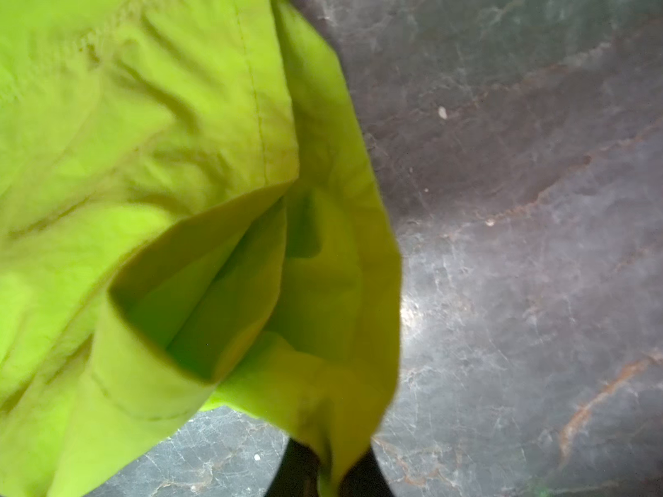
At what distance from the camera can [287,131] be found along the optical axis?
155mm

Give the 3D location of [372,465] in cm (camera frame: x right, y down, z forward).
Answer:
(0.9, 4.5, 6.3)

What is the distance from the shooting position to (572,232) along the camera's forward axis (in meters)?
0.162

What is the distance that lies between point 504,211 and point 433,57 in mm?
90

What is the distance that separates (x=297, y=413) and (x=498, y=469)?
19.7cm

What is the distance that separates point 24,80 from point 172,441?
25.7cm

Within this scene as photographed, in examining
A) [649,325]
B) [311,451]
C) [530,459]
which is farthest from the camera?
[530,459]

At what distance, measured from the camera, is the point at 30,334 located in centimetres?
18.1

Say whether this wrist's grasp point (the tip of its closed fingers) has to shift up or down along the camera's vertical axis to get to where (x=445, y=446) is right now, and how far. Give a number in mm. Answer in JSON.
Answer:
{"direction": "down", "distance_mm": 81}

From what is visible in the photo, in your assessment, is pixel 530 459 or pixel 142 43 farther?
pixel 530 459

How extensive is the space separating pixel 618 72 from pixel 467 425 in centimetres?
20.9

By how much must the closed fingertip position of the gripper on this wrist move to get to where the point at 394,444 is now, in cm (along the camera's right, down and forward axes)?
(4.8, 8.2, 10.8)

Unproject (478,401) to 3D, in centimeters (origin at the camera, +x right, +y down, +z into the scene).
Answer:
(9.7, 9.5, 18.9)

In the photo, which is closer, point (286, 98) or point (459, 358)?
point (286, 98)

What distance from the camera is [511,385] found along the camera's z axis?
0.605 feet

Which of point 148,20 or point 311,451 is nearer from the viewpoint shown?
point 311,451

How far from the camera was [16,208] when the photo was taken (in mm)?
174

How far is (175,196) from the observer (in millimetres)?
157

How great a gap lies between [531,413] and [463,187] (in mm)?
146

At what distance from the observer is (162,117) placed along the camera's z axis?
154 millimetres

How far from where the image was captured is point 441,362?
0.187 metres

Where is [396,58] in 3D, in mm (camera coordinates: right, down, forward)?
(36, -98, 152)

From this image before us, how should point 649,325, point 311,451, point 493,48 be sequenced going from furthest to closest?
point 649,325
point 493,48
point 311,451

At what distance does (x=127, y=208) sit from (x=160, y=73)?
7.4 cm

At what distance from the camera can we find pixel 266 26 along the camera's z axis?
0.146 metres

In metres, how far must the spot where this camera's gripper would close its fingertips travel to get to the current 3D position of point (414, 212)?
0.113

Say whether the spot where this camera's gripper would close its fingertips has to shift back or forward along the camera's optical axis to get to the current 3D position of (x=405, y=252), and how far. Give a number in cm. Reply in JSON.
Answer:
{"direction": "forward", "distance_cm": 7.9}
